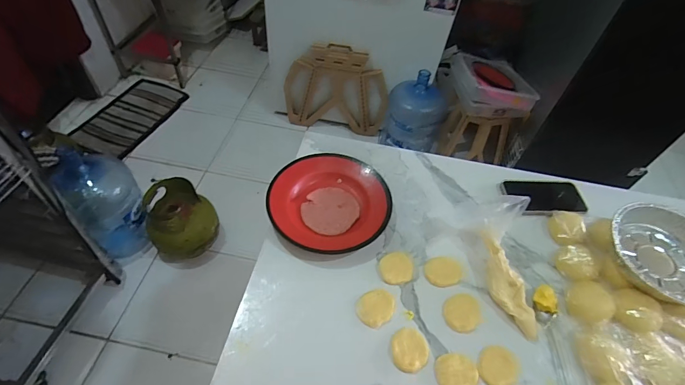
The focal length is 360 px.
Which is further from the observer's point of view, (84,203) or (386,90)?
(386,90)

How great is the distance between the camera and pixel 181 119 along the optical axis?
1.970m

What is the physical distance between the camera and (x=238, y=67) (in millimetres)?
2306

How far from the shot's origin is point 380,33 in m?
1.698

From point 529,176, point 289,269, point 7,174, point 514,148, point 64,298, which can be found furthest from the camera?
point 514,148

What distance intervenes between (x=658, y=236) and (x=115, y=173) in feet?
4.989

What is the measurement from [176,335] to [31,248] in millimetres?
613

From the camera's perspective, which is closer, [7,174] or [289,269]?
[289,269]

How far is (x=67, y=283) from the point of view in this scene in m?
1.383

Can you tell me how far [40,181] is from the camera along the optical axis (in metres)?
0.964

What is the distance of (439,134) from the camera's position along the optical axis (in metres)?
1.810

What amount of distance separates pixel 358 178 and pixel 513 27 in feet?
7.411

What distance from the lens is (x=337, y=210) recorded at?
0.639 meters

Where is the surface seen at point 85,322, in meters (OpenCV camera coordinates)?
(-0.895, 0.452, 1.242)

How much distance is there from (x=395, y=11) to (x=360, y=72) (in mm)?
305

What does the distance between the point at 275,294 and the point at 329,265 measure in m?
0.096

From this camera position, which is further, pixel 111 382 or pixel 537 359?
pixel 111 382

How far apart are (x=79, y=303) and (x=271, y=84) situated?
1297mm

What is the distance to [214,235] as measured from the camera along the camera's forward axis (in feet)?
4.664

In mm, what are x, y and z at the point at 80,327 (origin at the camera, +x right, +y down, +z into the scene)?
(-904, 464, 1230)

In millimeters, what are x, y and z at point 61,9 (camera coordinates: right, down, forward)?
(-1389, -902, 1761)

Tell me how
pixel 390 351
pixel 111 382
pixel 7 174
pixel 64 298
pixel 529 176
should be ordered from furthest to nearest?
1. pixel 64 298
2. pixel 111 382
3. pixel 7 174
4. pixel 529 176
5. pixel 390 351

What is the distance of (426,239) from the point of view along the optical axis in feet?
2.029
